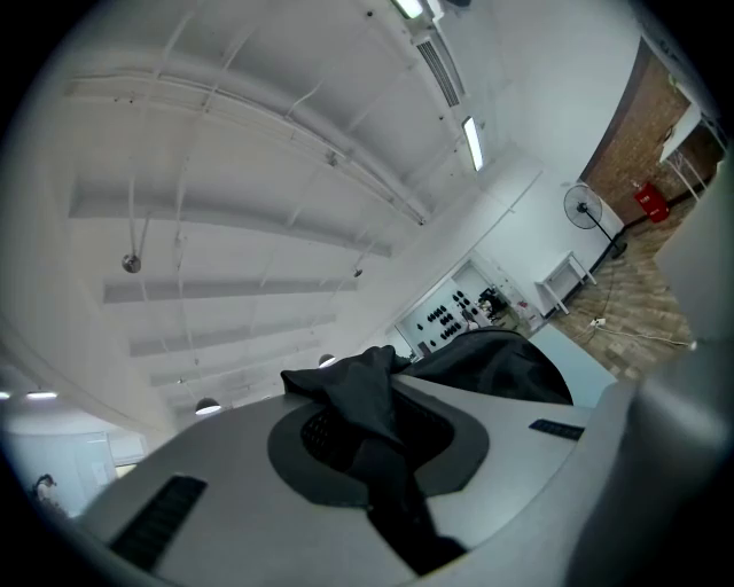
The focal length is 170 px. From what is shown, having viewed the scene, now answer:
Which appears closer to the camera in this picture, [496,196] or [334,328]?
[496,196]

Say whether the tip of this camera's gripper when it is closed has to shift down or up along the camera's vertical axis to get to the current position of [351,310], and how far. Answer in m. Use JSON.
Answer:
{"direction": "down", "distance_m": 0.514}

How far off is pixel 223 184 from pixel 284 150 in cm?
77.9

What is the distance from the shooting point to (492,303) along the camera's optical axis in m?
5.45

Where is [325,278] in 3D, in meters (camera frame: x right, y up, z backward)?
(-1.028, 0.346, -4.140)

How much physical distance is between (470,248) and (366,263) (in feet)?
8.11

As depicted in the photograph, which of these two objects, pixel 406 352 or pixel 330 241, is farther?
pixel 406 352

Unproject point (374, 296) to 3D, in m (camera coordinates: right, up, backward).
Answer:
(0.199, -0.119, -4.944)

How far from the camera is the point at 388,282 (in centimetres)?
467.0

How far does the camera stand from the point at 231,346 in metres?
3.56

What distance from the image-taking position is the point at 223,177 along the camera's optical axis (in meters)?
1.34

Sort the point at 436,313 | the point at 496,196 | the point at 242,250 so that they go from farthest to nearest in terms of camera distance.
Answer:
the point at 436,313 → the point at 496,196 → the point at 242,250

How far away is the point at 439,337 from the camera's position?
5.53m

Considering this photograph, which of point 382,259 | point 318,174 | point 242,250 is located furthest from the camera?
point 382,259

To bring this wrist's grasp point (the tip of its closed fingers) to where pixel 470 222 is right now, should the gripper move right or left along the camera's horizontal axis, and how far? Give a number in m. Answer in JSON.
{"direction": "right", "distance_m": 2.255}

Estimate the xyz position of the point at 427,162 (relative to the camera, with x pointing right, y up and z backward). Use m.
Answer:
(1.035, 2.261, -2.516)

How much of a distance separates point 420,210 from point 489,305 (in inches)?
177.14

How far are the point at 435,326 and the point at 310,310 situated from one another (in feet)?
13.29

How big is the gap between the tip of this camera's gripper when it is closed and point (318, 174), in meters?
2.49

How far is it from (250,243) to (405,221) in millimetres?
3085

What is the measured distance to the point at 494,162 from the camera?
9.025ft

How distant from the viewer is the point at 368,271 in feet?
15.29

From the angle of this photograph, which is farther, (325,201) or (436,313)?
(436,313)

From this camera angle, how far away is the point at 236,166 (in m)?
1.35

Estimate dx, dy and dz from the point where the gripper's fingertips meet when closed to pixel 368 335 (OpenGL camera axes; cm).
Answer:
(2.9, -126.1, -507.5)

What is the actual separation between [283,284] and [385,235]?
2481mm

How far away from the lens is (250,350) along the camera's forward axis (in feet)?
13.78
